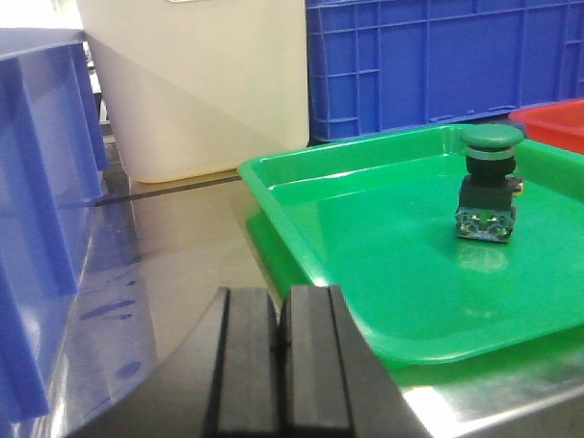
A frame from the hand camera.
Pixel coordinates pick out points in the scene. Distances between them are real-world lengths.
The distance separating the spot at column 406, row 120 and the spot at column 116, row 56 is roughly 35 cm.
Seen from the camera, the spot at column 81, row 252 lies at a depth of 36 cm.
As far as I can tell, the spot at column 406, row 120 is 60 cm from the camera.
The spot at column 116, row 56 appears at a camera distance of 45 cm.
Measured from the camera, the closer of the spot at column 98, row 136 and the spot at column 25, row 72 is the spot at column 25, row 72.
